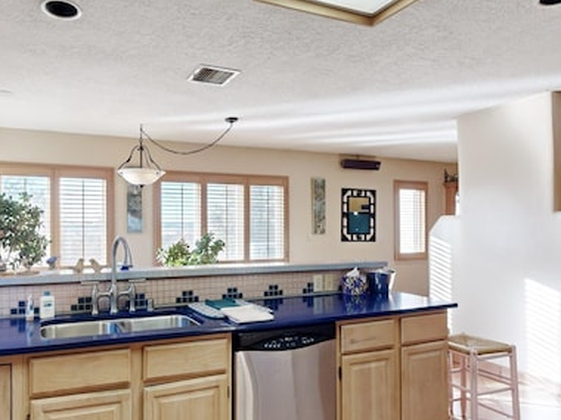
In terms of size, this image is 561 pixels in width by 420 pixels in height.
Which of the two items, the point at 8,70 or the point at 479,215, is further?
the point at 479,215

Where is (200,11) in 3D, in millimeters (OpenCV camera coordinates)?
(-403, -1002, 2335)

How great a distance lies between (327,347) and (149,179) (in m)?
2.61

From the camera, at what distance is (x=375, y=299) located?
287 centimetres

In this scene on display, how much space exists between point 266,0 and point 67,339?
171cm

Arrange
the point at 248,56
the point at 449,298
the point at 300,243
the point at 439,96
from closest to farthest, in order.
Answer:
the point at 248,56 → the point at 439,96 → the point at 449,298 → the point at 300,243

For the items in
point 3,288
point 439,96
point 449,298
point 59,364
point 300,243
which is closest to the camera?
point 59,364

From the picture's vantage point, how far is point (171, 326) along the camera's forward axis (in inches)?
96.6

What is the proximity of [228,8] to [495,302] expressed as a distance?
340cm

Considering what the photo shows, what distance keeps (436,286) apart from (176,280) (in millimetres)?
3171

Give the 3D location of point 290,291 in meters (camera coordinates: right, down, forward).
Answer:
(0.07, 0.55, 2.99)

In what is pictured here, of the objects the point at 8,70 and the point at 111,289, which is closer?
the point at 111,289

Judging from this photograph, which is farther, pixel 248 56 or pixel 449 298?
pixel 449 298

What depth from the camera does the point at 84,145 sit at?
5.46 meters

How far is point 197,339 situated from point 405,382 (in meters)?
1.26

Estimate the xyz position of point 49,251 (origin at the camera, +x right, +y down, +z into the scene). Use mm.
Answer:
(-2666, 487, 5283)

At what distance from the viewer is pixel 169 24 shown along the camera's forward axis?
2491 millimetres

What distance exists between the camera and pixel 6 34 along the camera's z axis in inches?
103

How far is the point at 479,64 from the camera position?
301 centimetres

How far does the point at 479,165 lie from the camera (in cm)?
431

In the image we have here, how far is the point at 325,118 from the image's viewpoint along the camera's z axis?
4.61 metres

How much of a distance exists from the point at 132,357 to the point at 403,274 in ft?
19.5

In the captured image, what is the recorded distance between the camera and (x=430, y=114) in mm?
4397
